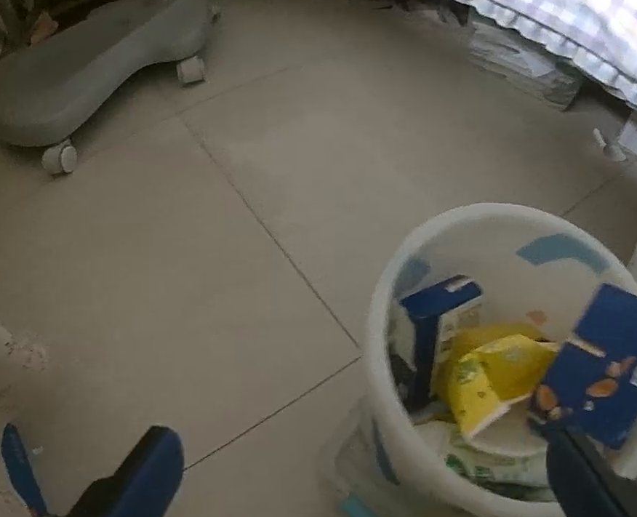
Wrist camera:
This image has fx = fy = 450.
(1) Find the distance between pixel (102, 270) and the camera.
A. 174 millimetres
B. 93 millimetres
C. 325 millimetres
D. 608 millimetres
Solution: D.
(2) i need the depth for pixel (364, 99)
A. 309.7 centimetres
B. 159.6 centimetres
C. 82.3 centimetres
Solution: C.
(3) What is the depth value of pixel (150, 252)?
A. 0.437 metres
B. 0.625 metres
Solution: B.
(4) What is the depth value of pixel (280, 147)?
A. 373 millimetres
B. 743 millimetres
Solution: B.
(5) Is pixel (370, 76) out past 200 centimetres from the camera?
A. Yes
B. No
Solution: B.
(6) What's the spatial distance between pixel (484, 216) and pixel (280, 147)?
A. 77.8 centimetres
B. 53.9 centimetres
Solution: B.
